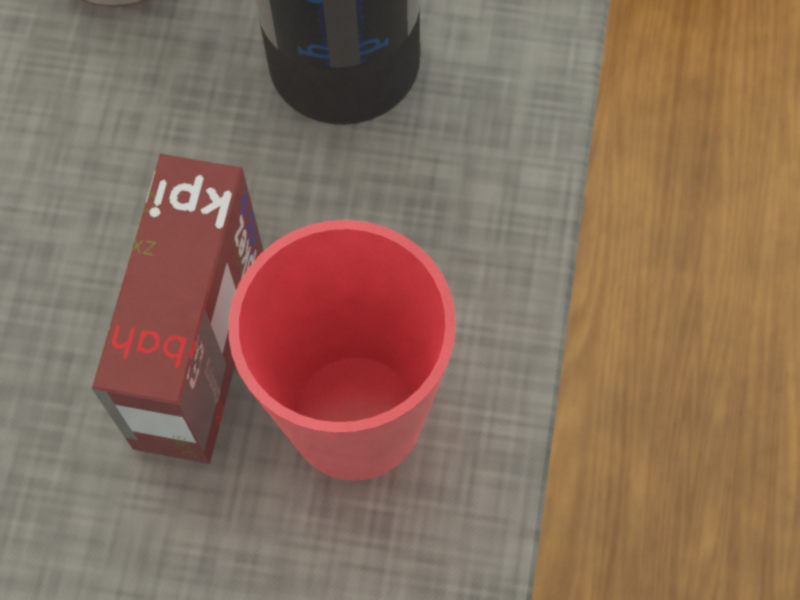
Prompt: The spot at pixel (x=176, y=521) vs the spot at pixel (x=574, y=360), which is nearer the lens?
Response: spot at pixel (x=176, y=521)

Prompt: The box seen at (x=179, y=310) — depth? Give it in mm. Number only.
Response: 449

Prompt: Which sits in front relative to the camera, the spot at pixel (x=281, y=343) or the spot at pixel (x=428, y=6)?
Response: spot at pixel (x=281, y=343)

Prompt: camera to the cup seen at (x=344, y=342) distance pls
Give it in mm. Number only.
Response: 500

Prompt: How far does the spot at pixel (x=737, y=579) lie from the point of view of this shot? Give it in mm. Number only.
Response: 1354

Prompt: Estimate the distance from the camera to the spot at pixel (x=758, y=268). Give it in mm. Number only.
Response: 1473

